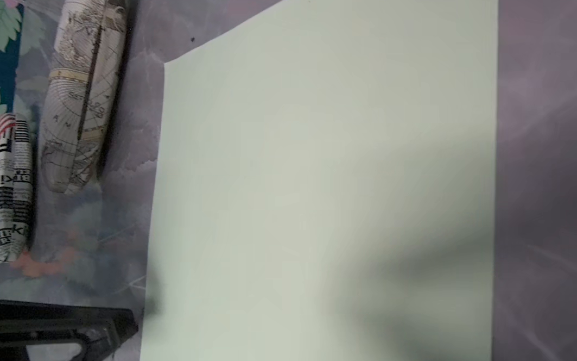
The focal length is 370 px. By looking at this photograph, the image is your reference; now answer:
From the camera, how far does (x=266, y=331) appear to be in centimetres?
14.7

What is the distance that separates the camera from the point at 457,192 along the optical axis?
0.099 metres

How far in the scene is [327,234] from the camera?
132 millimetres

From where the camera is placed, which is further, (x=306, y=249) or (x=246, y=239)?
(x=246, y=239)

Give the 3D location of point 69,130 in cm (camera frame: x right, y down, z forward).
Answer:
(-15.4, -3.2, 30.0)

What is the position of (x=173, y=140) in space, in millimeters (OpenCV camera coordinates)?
(-64, -21, 230)

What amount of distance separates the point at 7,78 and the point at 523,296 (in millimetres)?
814

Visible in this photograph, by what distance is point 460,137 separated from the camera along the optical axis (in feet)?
0.332

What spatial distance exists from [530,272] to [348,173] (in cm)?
6.5

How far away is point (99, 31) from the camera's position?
305mm

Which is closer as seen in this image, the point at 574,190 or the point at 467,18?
the point at 574,190

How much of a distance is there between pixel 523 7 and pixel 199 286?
0.170m

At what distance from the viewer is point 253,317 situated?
0.508 feet

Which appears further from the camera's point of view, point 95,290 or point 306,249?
point 95,290

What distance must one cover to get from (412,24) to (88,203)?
29.0 centimetres

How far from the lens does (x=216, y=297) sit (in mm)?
176

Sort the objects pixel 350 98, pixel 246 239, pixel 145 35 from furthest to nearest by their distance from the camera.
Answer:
pixel 145 35 > pixel 246 239 > pixel 350 98

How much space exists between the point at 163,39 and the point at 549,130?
0.777 feet

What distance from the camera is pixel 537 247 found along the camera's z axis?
83 millimetres

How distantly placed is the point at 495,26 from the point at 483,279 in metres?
0.067

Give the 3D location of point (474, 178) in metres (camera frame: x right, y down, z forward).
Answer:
(0.053, -0.001, 0.096)

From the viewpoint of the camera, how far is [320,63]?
0.489 ft

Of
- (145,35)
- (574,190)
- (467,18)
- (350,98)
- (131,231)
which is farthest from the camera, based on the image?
(145,35)
